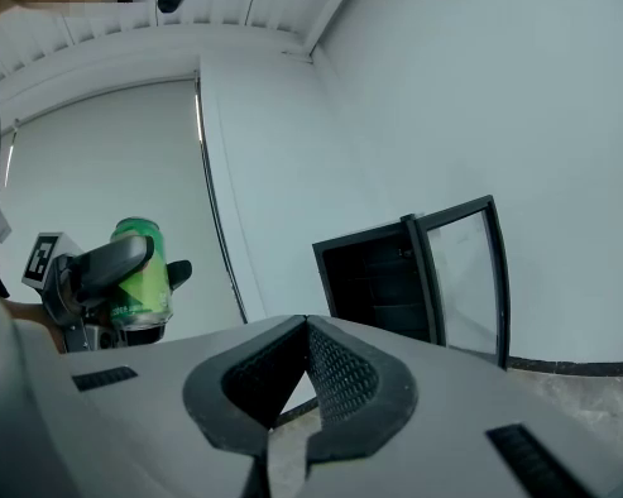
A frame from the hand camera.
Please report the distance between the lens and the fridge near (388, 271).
About 83.9 cm
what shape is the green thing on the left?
Cylindrical, like a drink can
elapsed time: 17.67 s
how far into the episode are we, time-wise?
17.67 s
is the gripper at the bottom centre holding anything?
No, there's nothing between the jaws at the bottom centre.
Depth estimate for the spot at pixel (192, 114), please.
About 104.4 cm
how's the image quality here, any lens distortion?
Yes, wide-angle distortion and a bit soft
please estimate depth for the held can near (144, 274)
About 15.6 cm
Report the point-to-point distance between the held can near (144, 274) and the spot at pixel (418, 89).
About 140.7 cm
